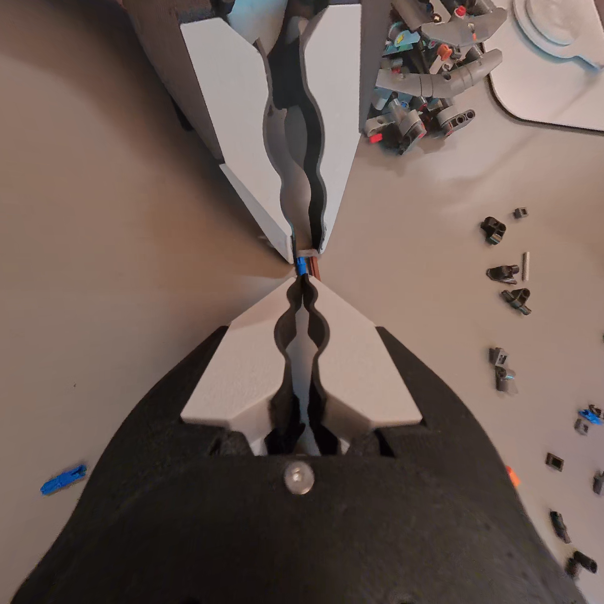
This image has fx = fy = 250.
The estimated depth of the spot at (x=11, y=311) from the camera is 4.8 inches.
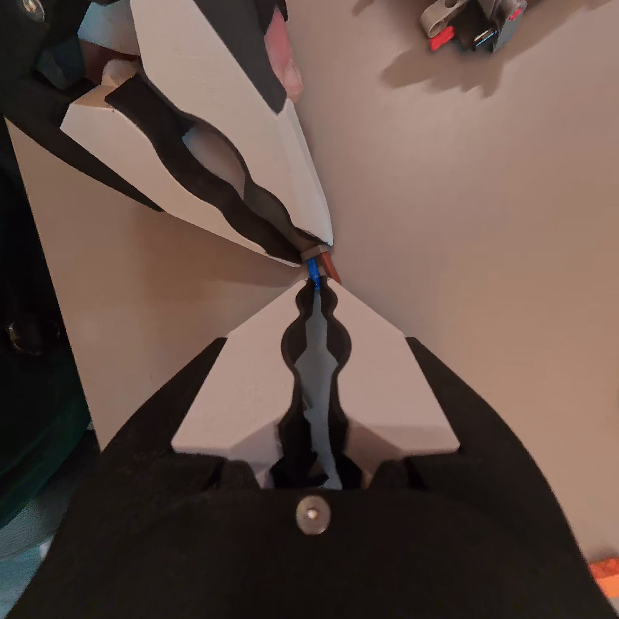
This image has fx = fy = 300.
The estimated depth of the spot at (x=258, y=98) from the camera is 3.5 inches.
